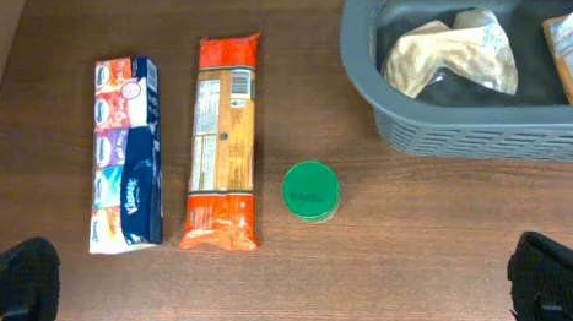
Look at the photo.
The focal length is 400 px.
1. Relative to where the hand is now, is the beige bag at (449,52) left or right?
Right.
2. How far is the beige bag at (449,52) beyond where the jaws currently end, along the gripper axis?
16.1 inches ahead.
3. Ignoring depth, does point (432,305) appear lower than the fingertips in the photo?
Yes.
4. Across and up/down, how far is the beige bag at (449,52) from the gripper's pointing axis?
The gripper should go 6.9 inches to the right and 2.7 inches down.
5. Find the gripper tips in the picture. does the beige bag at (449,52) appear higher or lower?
The beige bag at (449,52) is higher in the picture.
